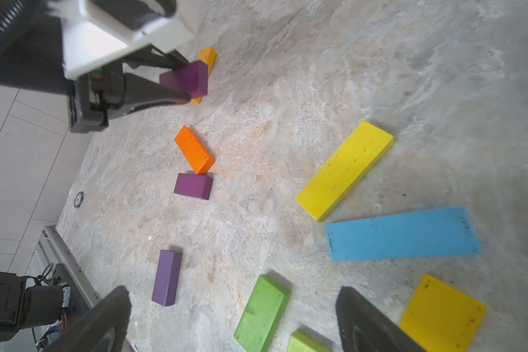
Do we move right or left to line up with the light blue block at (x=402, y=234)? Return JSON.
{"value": "right"}
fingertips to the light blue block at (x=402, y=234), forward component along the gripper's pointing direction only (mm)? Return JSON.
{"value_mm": 59}
